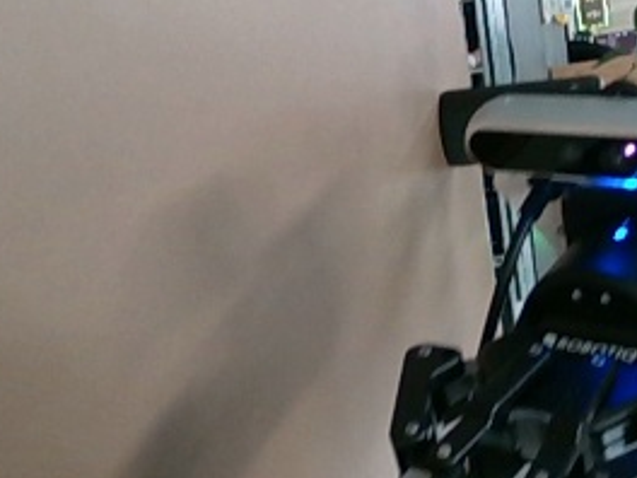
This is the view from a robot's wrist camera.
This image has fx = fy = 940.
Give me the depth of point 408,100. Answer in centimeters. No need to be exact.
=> 101
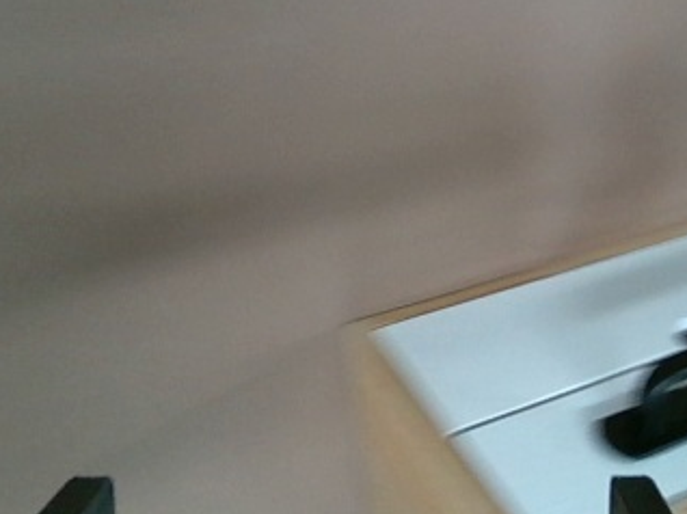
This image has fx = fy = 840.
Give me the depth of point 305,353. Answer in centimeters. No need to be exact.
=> 49
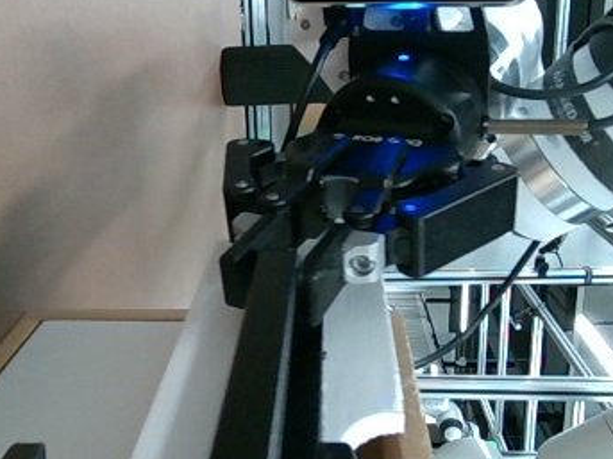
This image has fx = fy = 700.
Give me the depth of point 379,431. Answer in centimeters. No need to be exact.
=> 21
